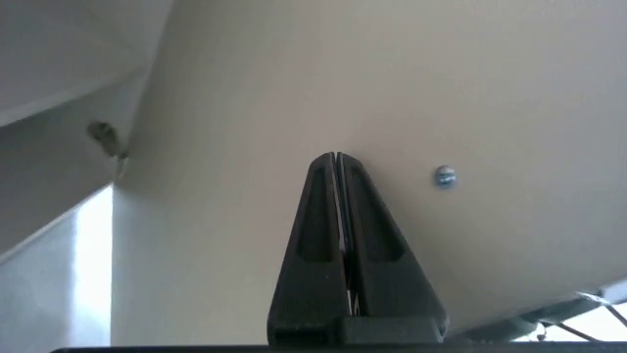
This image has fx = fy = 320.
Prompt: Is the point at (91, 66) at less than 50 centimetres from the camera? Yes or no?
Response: yes

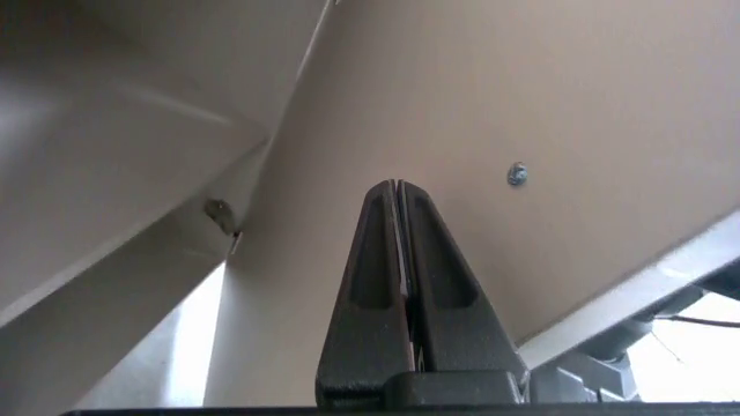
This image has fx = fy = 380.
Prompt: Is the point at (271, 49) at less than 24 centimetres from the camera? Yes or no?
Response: no

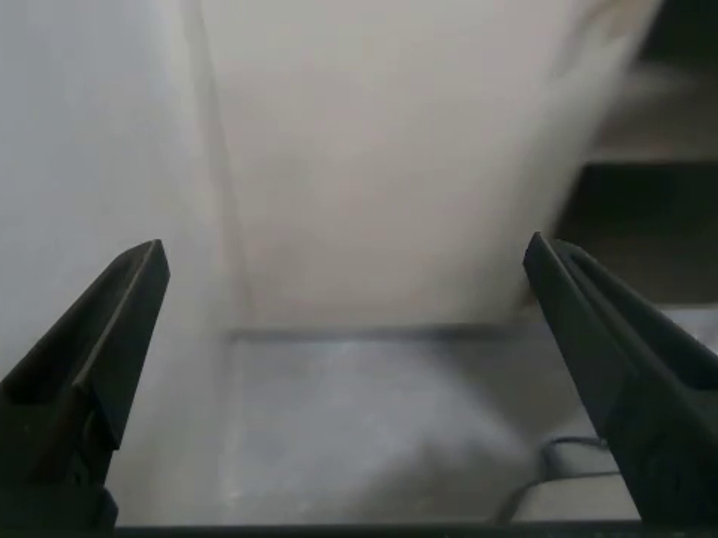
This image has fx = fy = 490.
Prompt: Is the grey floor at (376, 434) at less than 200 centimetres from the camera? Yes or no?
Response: yes

